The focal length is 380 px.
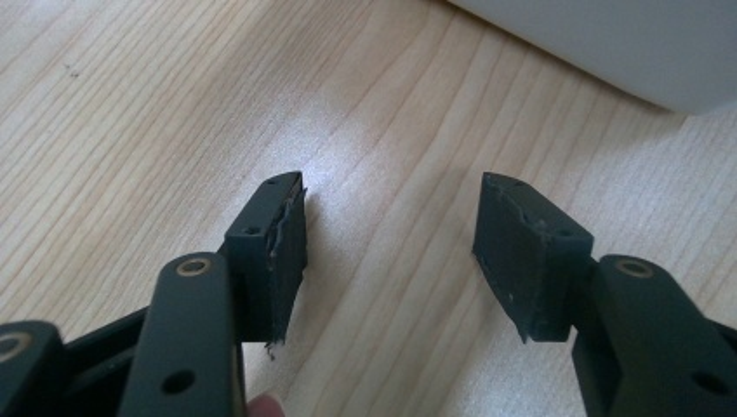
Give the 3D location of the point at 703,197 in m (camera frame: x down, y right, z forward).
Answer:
(-0.004, 0.103, 0.115)

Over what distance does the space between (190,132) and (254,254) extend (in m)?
0.066

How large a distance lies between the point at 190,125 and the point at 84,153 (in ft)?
0.113

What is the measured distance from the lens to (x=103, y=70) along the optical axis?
12.4cm

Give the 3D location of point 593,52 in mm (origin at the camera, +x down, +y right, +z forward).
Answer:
(-45, 65, 109)

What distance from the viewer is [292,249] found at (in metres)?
0.089

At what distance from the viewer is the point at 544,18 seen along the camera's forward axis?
0.351ft

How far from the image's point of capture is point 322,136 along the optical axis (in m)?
0.120

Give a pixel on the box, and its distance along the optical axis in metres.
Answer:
[628,42], 0.099 metres

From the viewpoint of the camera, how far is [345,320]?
109 mm

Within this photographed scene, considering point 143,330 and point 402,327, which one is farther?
point 402,327

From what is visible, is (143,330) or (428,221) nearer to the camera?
(143,330)

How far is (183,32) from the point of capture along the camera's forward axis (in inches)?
4.97

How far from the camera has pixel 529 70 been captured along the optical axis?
123 millimetres

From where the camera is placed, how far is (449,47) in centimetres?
12.5

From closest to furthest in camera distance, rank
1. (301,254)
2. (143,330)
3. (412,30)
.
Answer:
1. (143,330)
2. (301,254)
3. (412,30)

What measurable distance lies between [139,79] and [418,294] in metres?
0.113

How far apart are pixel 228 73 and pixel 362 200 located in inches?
2.41
